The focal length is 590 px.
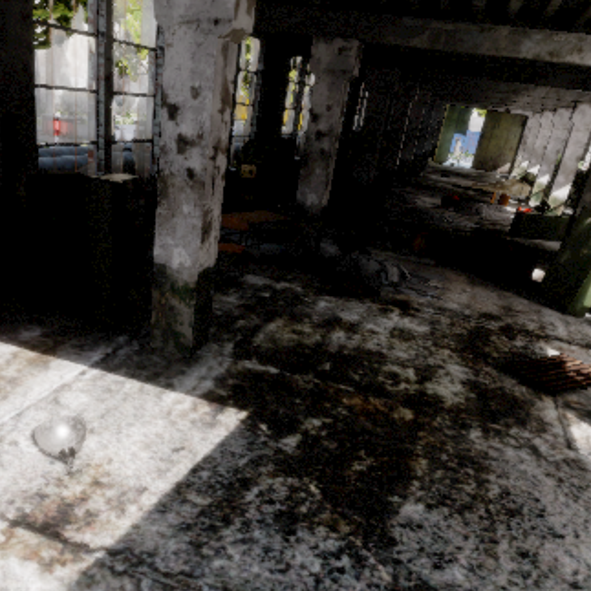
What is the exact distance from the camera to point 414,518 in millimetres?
4576

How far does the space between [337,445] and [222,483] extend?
1340 millimetres

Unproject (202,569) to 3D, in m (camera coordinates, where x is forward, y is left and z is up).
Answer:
(3.63, 0.62, -1.84)

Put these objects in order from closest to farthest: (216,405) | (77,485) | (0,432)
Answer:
(77,485)
(0,432)
(216,405)

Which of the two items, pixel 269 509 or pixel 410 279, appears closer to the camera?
pixel 269 509

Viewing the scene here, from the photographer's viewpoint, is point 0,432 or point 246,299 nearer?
point 0,432

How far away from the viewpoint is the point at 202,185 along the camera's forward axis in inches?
250

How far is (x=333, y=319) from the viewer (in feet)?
29.6

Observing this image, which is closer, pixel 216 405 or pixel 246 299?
pixel 216 405

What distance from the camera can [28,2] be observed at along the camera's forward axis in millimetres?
7975

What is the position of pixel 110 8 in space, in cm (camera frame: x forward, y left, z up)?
(973, 291, 433)

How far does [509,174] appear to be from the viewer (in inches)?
1786

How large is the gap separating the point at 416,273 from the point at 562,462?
698 cm

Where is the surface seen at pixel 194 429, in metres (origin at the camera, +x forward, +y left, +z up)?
(5.34, 0.96, -1.28)

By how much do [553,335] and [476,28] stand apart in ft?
17.1

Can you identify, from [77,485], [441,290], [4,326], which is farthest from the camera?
[441,290]

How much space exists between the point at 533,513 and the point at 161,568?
10.5 feet

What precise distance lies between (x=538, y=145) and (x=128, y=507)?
33.2 meters

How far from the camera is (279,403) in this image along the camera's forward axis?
611cm

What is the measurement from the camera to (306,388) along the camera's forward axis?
656 centimetres

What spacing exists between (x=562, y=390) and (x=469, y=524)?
137 inches

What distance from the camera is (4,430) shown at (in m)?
4.79

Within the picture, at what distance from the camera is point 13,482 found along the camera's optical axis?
416 cm
